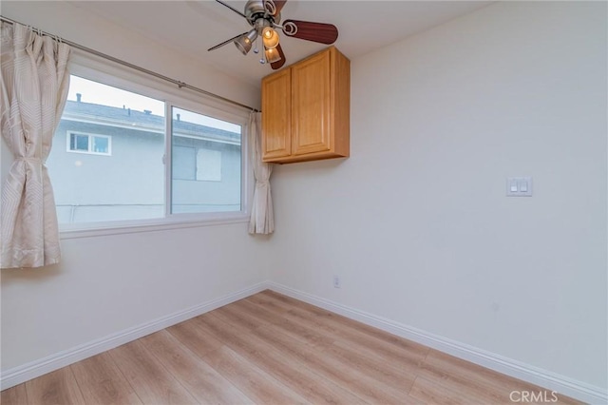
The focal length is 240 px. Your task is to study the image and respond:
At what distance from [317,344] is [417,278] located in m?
0.99

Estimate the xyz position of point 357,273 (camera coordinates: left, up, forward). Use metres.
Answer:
(-0.53, -0.70, 2.38)

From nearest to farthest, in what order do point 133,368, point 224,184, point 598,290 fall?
1. point 598,290
2. point 133,368
3. point 224,184

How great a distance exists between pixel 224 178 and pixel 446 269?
2.37 meters

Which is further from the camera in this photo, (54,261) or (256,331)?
(256,331)

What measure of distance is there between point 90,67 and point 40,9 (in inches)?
14.8

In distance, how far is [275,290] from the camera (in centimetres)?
306

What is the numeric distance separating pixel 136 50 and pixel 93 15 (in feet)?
1.00

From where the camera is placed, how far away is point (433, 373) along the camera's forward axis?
1645 millimetres

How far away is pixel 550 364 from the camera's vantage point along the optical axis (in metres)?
1.52

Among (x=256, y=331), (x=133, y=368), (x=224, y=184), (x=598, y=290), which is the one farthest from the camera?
(x=224, y=184)

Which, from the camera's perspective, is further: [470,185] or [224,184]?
[224,184]

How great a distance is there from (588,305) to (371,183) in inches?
61.1

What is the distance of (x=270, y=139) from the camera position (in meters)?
2.66

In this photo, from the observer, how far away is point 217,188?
2.73m

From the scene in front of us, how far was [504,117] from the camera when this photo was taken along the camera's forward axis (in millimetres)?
1633

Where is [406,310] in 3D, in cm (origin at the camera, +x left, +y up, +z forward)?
(-88, -93, 209)

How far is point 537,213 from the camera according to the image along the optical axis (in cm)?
154

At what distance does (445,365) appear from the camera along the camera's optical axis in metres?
1.72

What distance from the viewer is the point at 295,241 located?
9.46 feet

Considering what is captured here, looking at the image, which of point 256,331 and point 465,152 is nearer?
point 465,152

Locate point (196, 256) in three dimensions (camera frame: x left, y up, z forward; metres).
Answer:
(1.10, -0.55, 2.46)

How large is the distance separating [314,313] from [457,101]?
2279 millimetres
